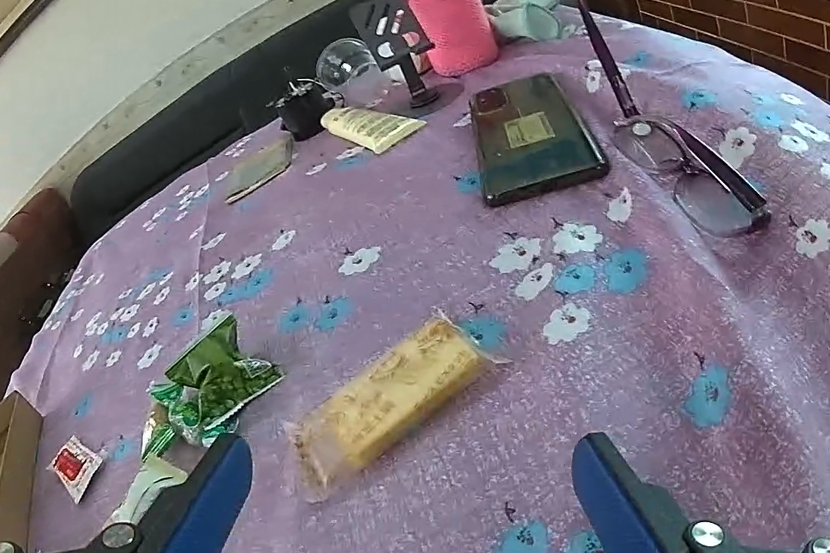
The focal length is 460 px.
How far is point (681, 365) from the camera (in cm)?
14.3
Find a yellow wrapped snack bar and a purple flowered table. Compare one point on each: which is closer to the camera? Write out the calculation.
Yellow wrapped snack bar: pixel (390, 405), depth ≈ 18.0 cm
Purple flowered table: pixel (753, 405), depth ≈ 11.3 cm
Comparison: 11.3 < 18.0
Closer: purple flowered table
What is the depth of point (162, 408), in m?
0.229
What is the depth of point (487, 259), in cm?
23.1
